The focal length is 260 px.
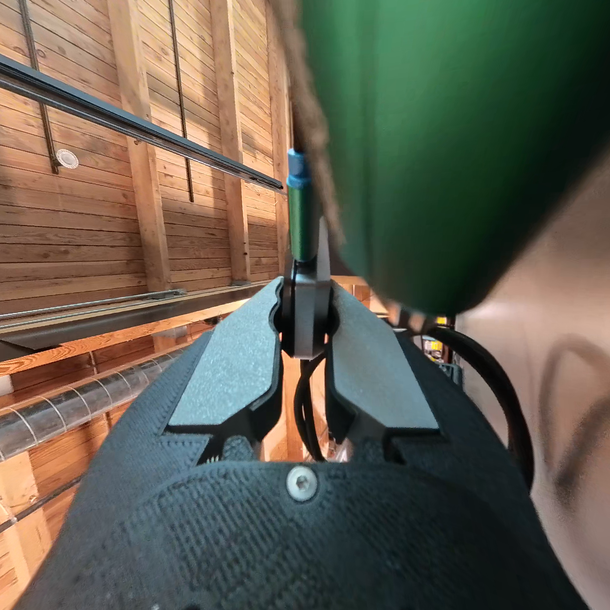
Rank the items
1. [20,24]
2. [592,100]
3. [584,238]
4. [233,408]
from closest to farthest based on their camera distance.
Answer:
[592,100], [233,408], [584,238], [20,24]

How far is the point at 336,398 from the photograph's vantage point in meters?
0.071

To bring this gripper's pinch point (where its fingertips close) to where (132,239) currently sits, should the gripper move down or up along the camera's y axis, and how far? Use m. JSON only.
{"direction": "up", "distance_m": 0.627}

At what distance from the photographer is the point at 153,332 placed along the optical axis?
1615mm

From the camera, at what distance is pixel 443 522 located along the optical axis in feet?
0.147

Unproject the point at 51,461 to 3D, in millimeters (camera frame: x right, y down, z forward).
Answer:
(-2015, 1247, 2036)

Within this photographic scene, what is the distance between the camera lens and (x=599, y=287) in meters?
0.084

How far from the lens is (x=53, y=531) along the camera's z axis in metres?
2.054

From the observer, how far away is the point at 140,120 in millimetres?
2058

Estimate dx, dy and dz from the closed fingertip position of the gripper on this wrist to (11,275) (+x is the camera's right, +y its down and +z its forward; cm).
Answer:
(-206.4, -19.2, 164.8)

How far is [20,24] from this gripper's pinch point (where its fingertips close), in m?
3.188

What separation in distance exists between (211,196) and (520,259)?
370.4 cm

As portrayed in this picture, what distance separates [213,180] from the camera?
3343 millimetres

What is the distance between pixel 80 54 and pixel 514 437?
11.246 ft

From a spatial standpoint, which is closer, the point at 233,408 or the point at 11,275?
the point at 233,408

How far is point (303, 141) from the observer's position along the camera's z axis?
2.67 inches

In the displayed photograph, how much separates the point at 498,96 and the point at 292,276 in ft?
0.225

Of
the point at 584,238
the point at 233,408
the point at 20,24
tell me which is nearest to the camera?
the point at 233,408

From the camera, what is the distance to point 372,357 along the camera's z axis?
0.275ft

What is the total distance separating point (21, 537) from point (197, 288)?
92.98 inches

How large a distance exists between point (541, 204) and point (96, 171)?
3.046m

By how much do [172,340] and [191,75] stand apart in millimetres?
3058

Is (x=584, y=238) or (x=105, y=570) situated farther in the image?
(x=584, y=238)

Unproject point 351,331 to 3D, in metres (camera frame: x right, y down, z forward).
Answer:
(0.017, 0.010, 0.095)

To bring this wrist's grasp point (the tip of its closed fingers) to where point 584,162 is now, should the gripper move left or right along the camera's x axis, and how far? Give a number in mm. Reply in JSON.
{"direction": "right", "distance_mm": 42}

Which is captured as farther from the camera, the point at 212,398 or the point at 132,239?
the point at 132,239

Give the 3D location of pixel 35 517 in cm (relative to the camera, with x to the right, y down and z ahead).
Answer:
(-176.1, 138.5, 167.2)
